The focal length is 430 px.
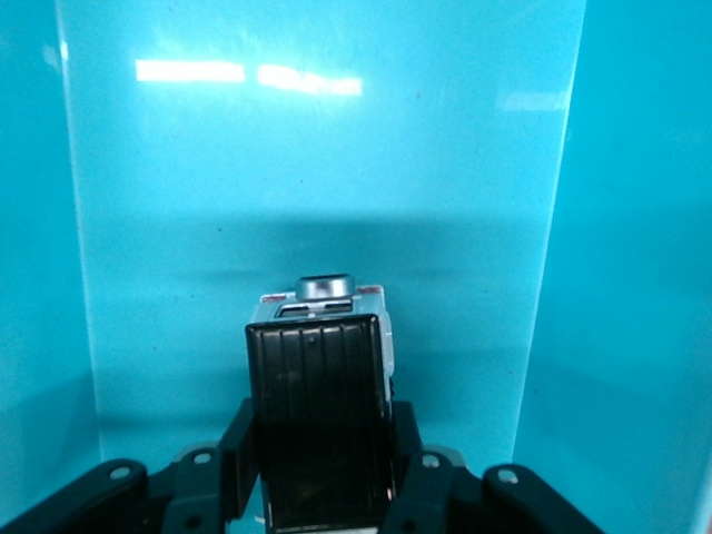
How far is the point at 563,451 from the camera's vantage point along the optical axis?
0.197 meters

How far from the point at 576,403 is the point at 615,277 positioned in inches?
2.36

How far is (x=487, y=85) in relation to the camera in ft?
0.637

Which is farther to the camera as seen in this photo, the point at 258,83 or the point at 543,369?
the point at 543,369

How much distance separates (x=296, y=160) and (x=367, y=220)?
0.042m

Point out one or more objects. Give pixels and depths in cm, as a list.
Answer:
- black ribbed roof panel [319, 427]: 13.7 cm

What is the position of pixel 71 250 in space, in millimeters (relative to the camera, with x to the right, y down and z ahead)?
(-119, -7, 177)

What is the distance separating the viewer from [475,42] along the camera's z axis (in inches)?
7.45

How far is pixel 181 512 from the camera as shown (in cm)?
9.0

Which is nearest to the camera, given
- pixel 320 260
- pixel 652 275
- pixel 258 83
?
pixel 652 275

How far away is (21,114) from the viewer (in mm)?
148

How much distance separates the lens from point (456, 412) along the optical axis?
0.757 feet

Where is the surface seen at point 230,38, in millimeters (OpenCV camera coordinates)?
(-53, -95, 176)

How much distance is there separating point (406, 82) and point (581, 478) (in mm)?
189

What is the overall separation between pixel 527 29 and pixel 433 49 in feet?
0.145

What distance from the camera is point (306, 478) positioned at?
13.8cm

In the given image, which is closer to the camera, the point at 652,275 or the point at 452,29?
the point at 652,275

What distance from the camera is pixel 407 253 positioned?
20.7cm
